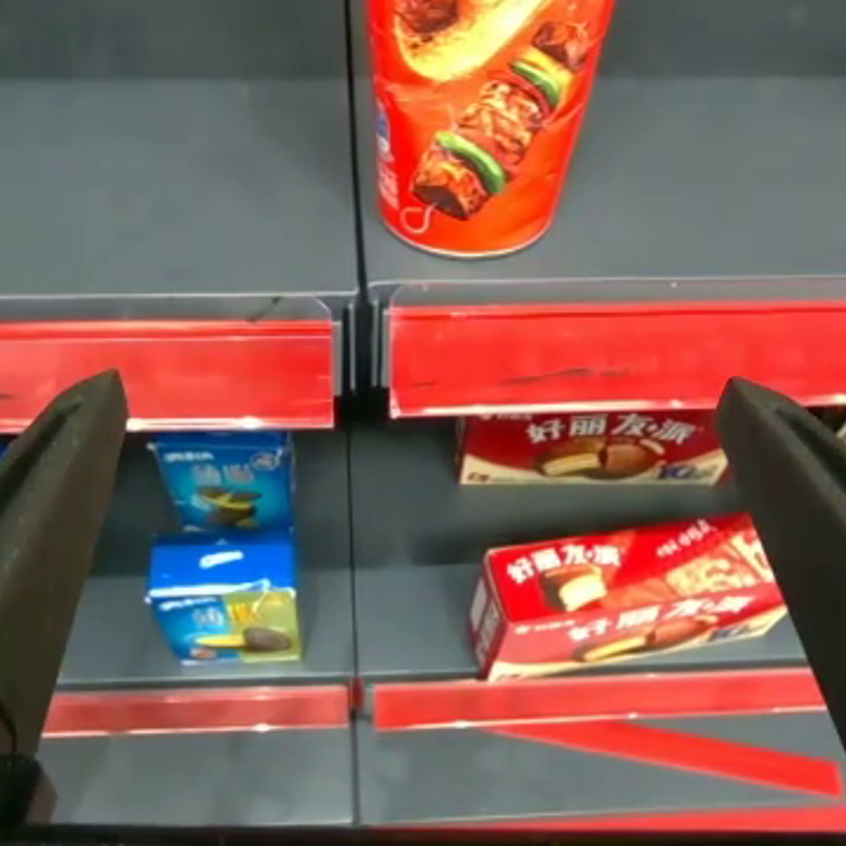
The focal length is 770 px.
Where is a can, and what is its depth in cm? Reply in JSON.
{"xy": [482, 62], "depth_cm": 21.7}
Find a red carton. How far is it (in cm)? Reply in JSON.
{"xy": [593, 600], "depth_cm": 51.1}
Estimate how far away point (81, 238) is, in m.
0.277
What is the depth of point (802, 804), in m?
0.832
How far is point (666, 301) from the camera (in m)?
0.264
